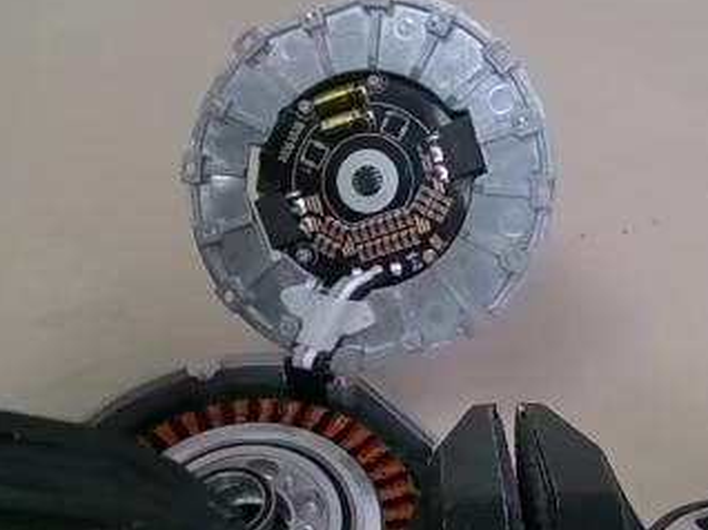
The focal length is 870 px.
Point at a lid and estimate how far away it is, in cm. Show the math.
Position in the image: (368, 172)
Opposite edges: (199, 243), (541, 114)
Size in the image = √((541 − 199)² + (243 − 114)²) = 366 px
True size ≈ 8.9 cm
Distance = focal length × true size ÷ size in the image = 870 × 8.9 ÷ 366 = 21.2 cm
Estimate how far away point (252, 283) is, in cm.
21.5
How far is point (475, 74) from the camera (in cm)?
20.3
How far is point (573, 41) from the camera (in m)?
0.416
